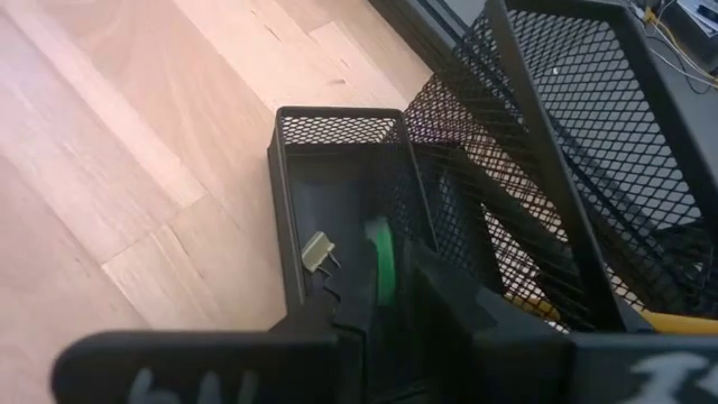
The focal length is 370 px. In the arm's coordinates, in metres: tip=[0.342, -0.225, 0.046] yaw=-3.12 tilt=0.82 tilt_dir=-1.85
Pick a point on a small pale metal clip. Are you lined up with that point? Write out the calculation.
Small pale metal clip: at (318, 253)
Where the gripper would land if lowered straight down: (343, 290)
Offset right in the image: about -0.014 m
Offset up in the image: about 0.014 m
Image right, in the arm's axes = (cos(yaw), sin(yaw)) = (cos(-3.12), sin(-3.12)) = (-1.000, -0.022)
Image up, in the arm's axes = (-sin(yaw), cos(yaw)) = (0.022, -1.000)
Move = offset right * image right + offset up * image up = -0.014 * (-1.000, -0.022) + 0.014 * (0.022, -1.000) = (0.014, -0.014) m
New position = tip + move = (0.342, -0.225) + (0.014, -0.014) = (0.356, -0.239) m
Distance to move = sqrt(0.014^2 + (-0.014)^2) = 0.01980 m
Lined up (within 0.02 m)? 0.01980 < 0.02, so yes
